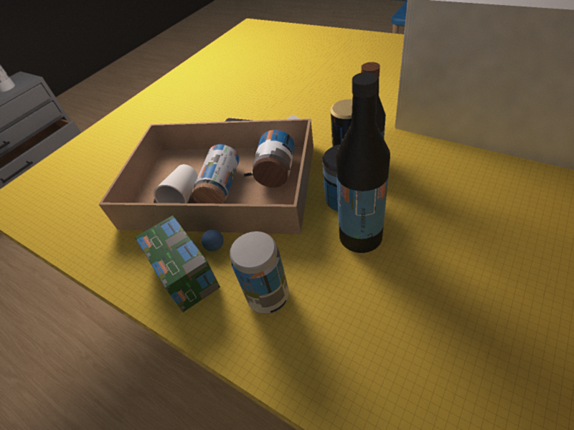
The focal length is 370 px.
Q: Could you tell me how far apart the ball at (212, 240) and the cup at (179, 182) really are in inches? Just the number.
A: 6
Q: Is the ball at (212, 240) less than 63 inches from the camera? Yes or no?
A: Yes
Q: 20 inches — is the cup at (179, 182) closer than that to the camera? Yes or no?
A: No
